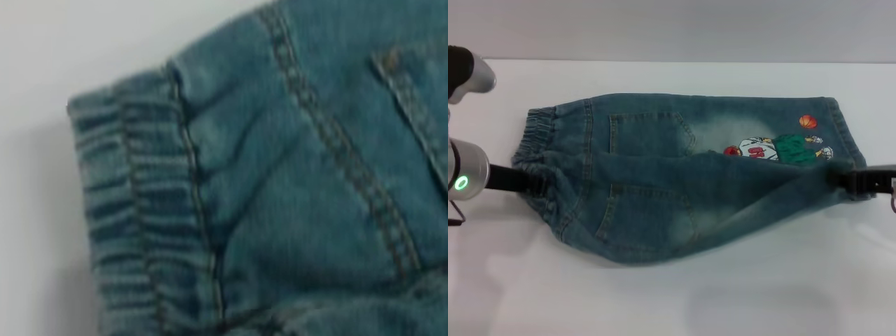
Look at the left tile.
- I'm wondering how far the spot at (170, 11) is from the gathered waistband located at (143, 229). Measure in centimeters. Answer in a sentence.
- Measured in 3D, the distance from the gathered waistband located at (143, 229) to the spot at (170, 11) is 11.1 centimeters.
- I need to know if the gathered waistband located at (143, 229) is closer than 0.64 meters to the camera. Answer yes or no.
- yes
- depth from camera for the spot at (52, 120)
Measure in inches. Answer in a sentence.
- The depth of the spot at (52, 120) is 12.2 inches.
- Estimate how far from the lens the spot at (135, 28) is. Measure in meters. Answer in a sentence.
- Looking through the camera, the spot at (135, 28) is about 0.333 meters away.
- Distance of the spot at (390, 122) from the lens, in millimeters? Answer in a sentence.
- The camera sees the spot at (390, 122) at a depth of 299 millimeters.
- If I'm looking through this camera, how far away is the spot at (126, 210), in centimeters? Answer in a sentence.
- From where the picture was taken, the spot at (126, 210) is about 27.8 centimeters away.
